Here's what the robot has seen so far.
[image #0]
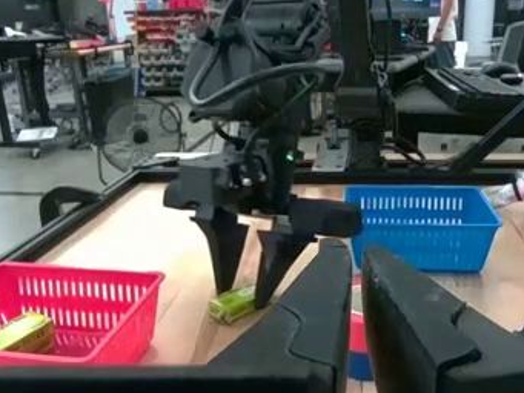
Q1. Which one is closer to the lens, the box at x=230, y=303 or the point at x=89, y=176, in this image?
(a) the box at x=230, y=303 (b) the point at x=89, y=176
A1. (a)

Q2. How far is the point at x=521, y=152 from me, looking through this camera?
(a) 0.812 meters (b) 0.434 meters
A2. (a)

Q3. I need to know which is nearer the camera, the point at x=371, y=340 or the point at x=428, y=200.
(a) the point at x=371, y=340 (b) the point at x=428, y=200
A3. (a)

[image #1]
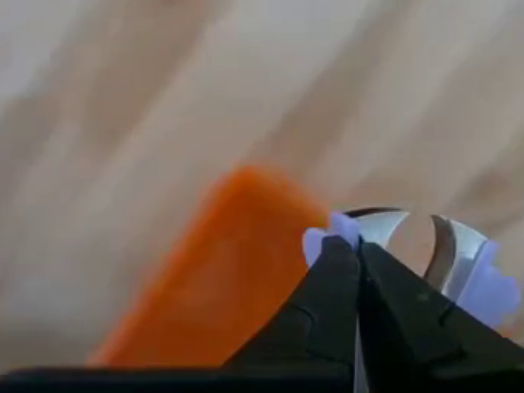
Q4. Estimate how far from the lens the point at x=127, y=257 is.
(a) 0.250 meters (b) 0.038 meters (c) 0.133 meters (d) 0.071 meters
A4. (a)

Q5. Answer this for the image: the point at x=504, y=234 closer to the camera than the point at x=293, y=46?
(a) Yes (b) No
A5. (b)

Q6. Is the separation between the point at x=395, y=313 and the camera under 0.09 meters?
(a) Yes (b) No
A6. (a)

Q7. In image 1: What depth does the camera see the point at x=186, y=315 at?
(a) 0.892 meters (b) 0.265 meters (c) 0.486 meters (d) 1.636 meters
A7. (b)

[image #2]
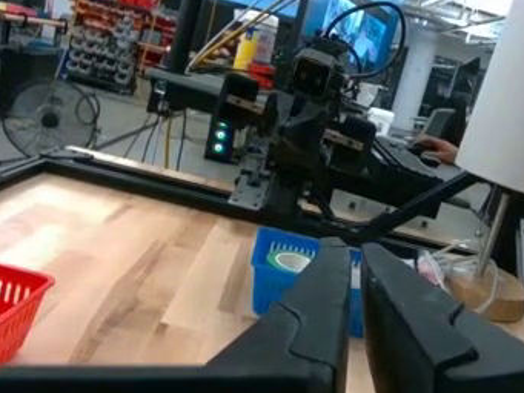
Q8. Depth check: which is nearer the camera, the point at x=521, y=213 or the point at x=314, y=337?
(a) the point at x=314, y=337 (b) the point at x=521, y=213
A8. (a)

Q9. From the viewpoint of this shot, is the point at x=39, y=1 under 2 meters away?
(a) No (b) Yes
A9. (a)

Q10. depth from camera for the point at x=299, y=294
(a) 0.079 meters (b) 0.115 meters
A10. (a)

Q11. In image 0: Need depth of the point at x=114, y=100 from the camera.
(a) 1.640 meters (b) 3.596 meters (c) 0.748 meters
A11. (b)

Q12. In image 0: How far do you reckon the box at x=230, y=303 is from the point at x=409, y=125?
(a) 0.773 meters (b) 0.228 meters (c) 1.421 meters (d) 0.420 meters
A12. (a)

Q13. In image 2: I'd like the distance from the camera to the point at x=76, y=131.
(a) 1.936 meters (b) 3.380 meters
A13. (b)

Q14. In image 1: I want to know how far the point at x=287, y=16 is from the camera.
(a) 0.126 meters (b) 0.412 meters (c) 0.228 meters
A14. (c)

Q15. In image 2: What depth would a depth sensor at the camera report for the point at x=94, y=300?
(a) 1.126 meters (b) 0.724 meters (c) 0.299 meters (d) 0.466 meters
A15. (d)

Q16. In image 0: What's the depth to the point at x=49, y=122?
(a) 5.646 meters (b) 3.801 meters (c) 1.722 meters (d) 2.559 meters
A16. (b)

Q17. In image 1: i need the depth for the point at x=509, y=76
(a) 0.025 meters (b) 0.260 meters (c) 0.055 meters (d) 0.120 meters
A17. (b)

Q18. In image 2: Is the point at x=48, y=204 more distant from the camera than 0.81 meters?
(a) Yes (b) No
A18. (b)

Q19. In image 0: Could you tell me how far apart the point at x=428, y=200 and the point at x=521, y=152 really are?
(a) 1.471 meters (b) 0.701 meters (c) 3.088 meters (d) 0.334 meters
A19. (d)

